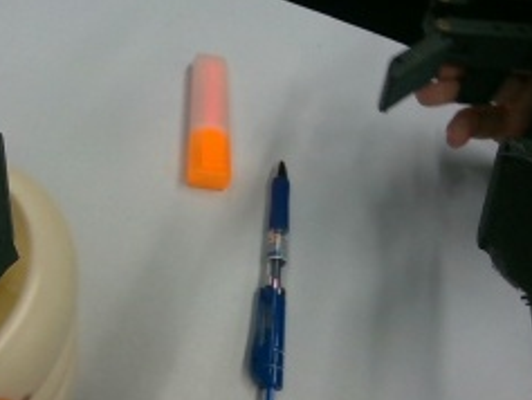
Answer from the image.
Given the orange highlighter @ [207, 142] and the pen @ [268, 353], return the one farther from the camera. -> the orange highlighter
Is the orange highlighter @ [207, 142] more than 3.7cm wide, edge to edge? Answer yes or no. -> no
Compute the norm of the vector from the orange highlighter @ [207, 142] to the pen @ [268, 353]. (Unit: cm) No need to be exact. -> 13cm
